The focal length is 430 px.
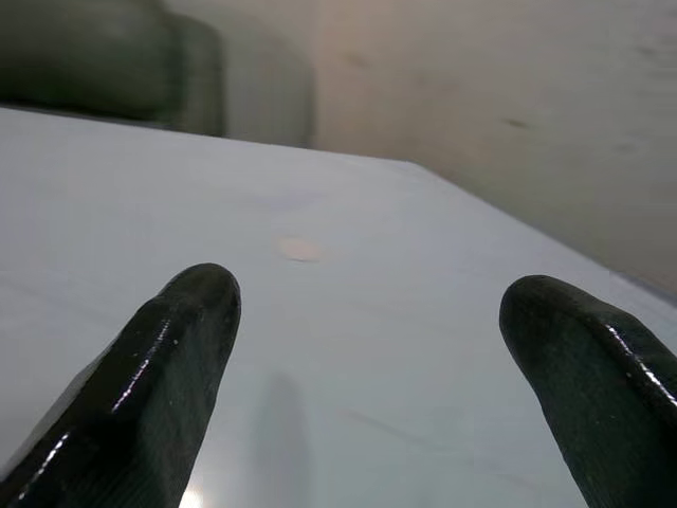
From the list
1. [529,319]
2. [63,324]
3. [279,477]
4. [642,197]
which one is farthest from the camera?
[642,197]

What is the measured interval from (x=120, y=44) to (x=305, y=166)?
64.0 cm

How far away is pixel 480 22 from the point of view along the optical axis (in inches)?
36.29

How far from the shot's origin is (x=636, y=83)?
826mm

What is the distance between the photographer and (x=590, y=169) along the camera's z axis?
2.732 ft

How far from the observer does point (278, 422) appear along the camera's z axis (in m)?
0.201

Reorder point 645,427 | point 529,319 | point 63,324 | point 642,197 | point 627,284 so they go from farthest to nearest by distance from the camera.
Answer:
point 642,197
point 627,284
point 63,324
point 529,319
point 645,427

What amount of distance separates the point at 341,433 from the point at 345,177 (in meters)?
0.548

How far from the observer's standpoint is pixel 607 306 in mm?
77

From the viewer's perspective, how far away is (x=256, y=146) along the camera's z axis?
0.734 m

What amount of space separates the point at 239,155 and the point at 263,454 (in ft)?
2.033

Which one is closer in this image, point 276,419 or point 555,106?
point 276,419

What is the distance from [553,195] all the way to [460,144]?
9.21 inches

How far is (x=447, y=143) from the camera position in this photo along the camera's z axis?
3.268 ft

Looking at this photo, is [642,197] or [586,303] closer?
[586,303]

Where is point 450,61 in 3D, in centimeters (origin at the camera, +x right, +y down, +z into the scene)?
(24.6, -43.8, 98.8)

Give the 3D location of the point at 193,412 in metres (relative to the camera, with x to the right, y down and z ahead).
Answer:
(-0.026, 0.028, 0.074)

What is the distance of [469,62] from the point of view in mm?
944

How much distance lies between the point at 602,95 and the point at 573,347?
0.943 m

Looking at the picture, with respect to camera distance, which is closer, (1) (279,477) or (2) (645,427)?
(2) (645,427)

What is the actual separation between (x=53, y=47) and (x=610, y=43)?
117.1cm

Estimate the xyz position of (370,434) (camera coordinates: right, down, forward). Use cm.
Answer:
(1.3, 8.9, 20.8)

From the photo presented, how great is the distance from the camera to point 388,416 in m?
0.221
